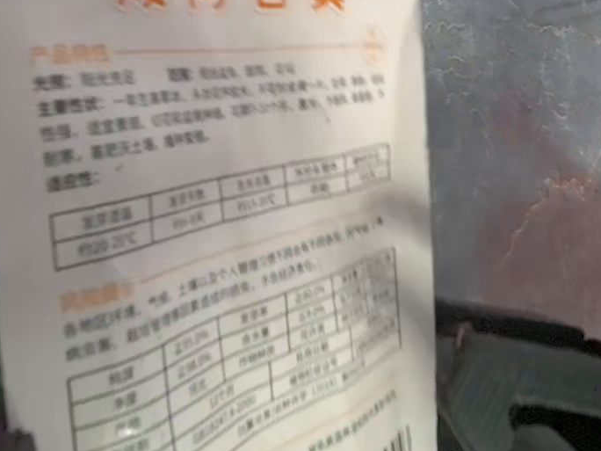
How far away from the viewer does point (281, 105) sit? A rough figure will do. 0.14 m.
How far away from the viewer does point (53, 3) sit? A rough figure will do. 0.10 m.
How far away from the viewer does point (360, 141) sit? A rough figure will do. 0.16 m.
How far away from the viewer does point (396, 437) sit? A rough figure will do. 0.17 m.
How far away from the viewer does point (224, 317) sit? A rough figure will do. 0.13 m.
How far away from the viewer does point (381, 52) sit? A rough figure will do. 0.17 m.
